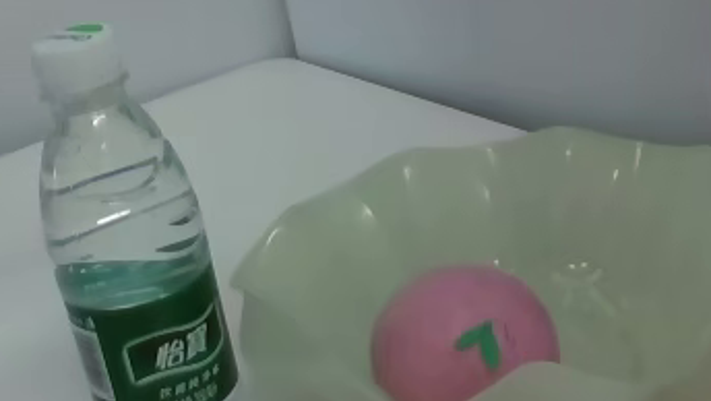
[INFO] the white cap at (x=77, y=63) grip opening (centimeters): 2.9
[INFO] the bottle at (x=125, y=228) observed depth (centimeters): 45.1
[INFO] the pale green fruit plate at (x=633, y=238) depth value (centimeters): 54.0
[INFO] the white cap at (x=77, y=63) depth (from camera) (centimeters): 43.2
